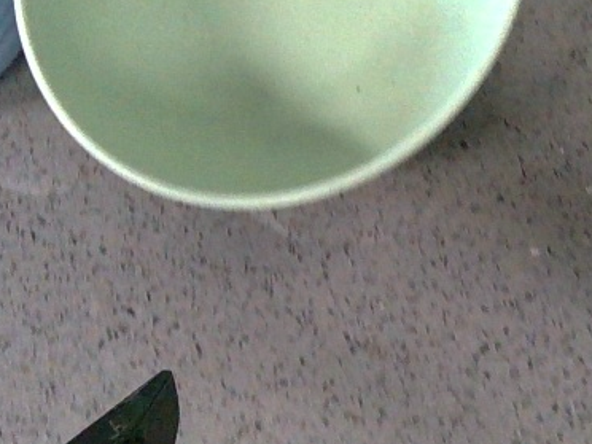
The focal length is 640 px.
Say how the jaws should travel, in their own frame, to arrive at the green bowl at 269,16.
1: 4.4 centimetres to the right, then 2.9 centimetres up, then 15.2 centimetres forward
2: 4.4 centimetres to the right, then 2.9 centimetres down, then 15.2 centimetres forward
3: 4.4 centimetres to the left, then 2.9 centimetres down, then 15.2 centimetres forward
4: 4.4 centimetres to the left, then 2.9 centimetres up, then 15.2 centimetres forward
4
